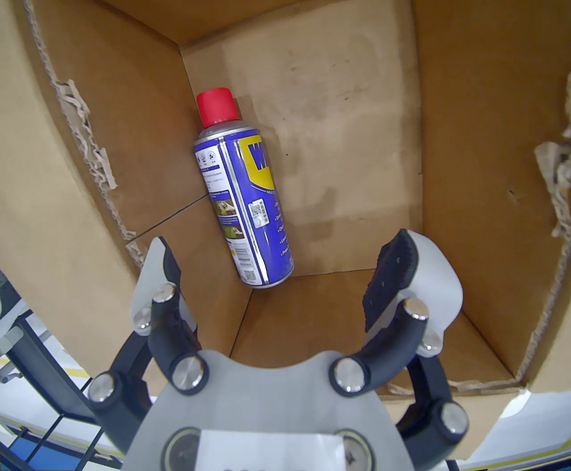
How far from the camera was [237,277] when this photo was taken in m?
0.247

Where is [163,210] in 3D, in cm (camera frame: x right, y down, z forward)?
(-8.3, -1.3, 15.4)

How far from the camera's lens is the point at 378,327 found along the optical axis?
78 millimetres

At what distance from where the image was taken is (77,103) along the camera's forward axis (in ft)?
0.333

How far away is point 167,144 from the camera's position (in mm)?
168

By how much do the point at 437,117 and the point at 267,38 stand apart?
0.167m

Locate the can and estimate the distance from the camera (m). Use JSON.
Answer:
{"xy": [243, 204], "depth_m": 0.194}

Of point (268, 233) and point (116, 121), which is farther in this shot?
point (268, 233)

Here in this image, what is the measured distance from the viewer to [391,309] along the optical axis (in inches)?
2.95

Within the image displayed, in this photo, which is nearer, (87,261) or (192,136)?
(87,261)

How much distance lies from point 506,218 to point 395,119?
134mm

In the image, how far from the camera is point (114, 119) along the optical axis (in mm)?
124

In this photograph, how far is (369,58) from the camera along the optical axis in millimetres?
184

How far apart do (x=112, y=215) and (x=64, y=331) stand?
0.122m

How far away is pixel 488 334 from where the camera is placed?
5.74 inches

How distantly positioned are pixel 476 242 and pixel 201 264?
0.718 feet

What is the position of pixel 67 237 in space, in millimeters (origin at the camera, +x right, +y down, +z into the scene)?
(-120, 5, 116)
